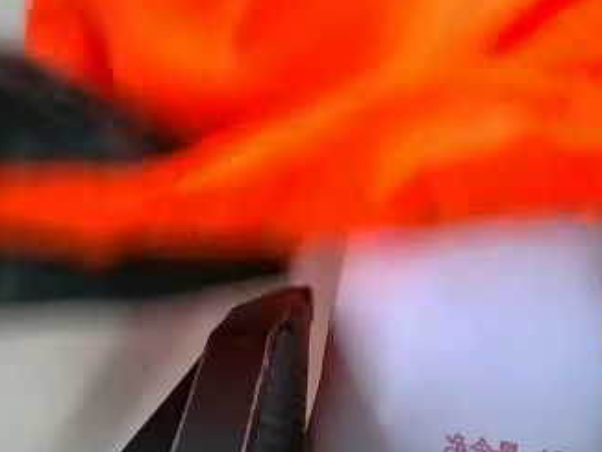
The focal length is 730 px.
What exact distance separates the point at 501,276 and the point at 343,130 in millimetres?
23

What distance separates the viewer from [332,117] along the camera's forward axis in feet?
0.264

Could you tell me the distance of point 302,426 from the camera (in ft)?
0.279

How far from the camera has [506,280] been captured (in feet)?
0.244

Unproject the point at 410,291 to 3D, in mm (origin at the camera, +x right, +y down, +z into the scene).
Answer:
(12, 7, 78)

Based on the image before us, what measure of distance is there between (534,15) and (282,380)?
4.9cm

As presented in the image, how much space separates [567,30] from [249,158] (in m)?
0.039

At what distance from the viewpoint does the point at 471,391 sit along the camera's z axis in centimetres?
7.3

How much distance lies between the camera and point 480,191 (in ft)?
0.240

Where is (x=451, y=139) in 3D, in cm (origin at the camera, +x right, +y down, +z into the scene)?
(1.6, -0.9, 7.7)

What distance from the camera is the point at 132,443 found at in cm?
6.8

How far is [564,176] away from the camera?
7.2 centimetres

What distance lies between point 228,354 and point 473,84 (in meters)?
0.040

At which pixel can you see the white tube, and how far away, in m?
(467, 445), 0.072 m

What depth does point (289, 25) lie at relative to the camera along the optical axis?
88mm
